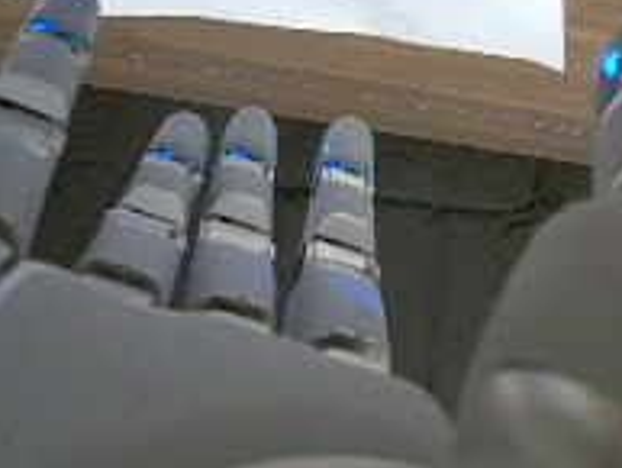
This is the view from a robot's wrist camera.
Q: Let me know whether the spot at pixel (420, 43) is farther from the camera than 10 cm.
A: Yes
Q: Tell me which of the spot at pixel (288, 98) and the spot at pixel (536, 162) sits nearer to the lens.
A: The spot at pixel (288, 98)
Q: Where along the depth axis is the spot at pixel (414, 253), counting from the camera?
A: 87.1 cm
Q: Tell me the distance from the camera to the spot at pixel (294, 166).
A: 83.7 cm
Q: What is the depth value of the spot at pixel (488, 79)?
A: 34.4 cm
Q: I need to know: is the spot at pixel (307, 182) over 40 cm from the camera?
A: Yes
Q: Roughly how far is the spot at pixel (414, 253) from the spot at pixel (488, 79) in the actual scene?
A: 53.6 cm
